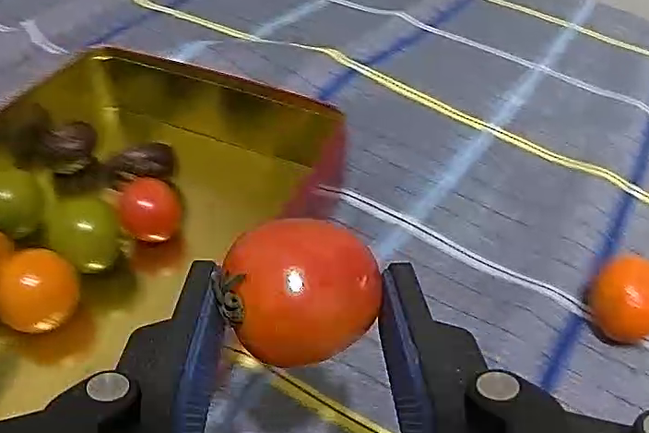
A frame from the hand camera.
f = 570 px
how wide the big red tomato at <306, 280> is? Around 2.9 centimeters
Work out which of the big red tomato at <306, 280> and the gold tin tray is closer to the camera. The big red tomato
Let's figure out how wide the small red tomato at <147, 205> is. Around 3.1 centimeters
Calculate the distance from the small red tomato at <147, 205> to the gold tin tray at <255, 150>. Around 8.6 centimeters
How far back from the lens is the small red tomato at <147, 205>? Around 26.4 centimeters
